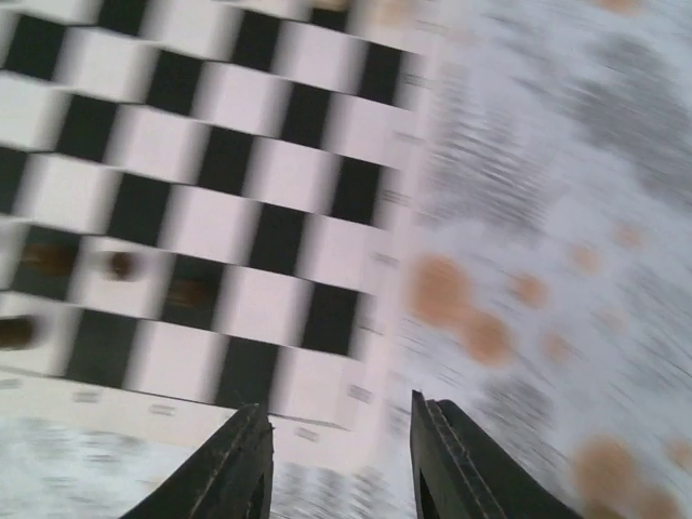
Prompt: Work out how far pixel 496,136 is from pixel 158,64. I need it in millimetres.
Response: 201

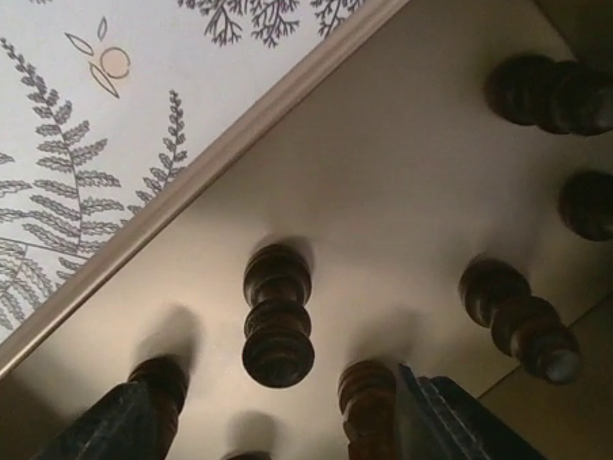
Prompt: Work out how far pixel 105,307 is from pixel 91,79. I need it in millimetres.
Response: 59

